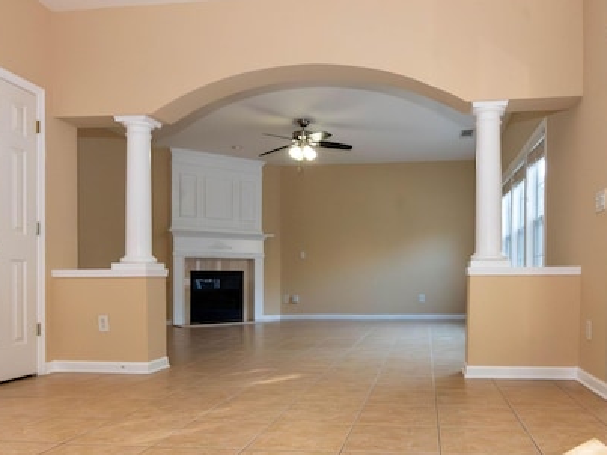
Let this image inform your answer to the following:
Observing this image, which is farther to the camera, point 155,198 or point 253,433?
point 155,198

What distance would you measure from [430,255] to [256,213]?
9.94 feet

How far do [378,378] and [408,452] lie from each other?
213cm

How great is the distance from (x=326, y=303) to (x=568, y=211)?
7.03 metres

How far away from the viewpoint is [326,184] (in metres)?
12.2

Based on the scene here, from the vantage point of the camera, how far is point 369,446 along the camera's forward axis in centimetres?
300

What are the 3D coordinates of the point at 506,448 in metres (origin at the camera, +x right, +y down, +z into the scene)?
(0.84, 0.92, 3.01)

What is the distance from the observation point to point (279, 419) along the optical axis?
3560 millimetres

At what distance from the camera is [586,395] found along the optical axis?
14.3 feet

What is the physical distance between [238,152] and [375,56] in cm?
594

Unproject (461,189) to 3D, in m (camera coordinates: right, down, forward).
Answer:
(2.66, -0.65, 12.15)

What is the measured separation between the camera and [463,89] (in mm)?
5115

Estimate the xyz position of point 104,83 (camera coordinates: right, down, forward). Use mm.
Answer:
(-1554, -1126, 5380)

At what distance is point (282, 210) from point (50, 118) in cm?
718

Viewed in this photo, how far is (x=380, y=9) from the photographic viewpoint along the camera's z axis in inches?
204

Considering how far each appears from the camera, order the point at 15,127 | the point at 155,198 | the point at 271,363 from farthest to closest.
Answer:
the point at 155,198
the point at 271,363
the point at 15,127

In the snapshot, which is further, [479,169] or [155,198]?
[155,198]

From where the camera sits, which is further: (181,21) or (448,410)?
(181,21)

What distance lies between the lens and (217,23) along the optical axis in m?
5.29

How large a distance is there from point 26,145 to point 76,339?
1518 millimetres

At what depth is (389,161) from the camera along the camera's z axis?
12.2 m

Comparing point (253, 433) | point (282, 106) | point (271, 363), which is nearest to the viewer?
point (253, 433)

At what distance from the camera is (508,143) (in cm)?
906
